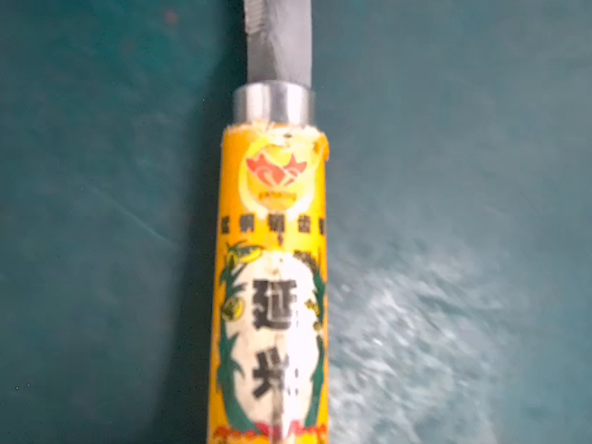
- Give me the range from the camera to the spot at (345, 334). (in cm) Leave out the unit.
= 10.6
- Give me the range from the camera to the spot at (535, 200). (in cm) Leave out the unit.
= 12.4
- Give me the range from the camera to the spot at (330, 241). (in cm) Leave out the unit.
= 10.7
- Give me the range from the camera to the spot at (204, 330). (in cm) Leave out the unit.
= 9.7
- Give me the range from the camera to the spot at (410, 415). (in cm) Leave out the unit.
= 11.0
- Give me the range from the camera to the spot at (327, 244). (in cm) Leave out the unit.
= 10.7
